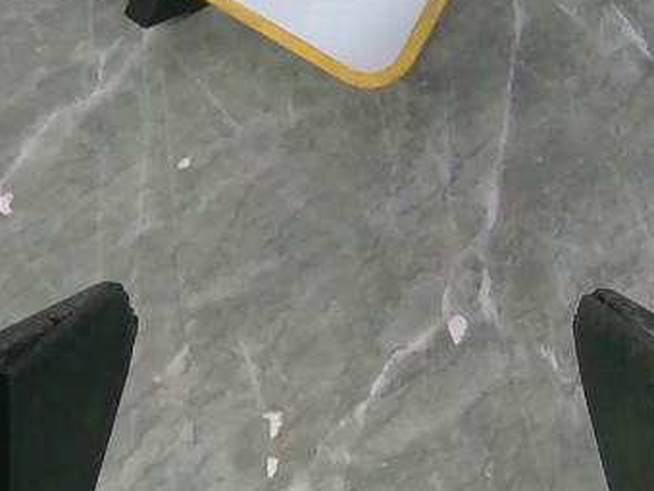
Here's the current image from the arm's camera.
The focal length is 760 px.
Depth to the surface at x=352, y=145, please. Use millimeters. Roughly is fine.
322
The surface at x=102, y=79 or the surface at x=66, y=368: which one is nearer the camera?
surface at x=66, y=368
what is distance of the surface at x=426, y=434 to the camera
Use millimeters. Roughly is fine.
280
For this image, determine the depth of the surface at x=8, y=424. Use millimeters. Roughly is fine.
106
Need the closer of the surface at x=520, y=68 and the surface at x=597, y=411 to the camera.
surface at x=597, y=411
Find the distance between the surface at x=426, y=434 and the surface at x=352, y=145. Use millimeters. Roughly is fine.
122
